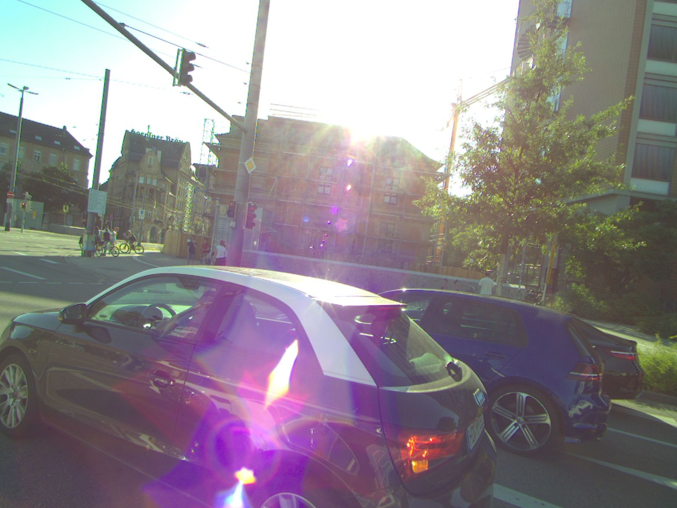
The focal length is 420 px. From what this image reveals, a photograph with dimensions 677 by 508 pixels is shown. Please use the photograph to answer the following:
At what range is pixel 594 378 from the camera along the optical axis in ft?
13.3

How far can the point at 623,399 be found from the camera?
6099 millimetres

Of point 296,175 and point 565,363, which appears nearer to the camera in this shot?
point 565,363

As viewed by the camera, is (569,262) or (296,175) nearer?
(569,262)

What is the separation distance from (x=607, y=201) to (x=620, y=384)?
2635 centimetres

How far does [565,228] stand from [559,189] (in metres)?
0.78

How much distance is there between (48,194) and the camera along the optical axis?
6937cm

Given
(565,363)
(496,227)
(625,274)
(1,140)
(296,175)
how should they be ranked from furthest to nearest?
1. (1,140)
2. (296,175)
3. (625,274)
4. (496,227)
5. (565,363)

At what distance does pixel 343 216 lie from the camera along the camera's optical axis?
37612 mm

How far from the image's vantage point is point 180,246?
33830 mm

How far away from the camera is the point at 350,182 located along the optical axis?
1483 inches

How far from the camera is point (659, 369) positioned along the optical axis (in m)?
8.12

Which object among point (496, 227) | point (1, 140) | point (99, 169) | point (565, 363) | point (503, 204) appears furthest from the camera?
point (1, 140)

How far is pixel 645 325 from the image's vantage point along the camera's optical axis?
1958 centimetres

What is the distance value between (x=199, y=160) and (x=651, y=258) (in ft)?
107

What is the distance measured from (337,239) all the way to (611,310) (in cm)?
2105

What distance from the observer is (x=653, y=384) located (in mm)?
8182

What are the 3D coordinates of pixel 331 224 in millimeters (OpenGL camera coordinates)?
(-624, 2526, -37129)

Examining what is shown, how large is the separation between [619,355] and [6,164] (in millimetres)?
86573

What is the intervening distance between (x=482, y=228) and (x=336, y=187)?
27.6m

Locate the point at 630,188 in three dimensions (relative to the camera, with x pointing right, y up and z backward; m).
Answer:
(5.47, 1.18, -8.22)

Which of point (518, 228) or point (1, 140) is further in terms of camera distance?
point (1, 140)

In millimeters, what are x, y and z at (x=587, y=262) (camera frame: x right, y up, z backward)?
(14817, -510, -25835)
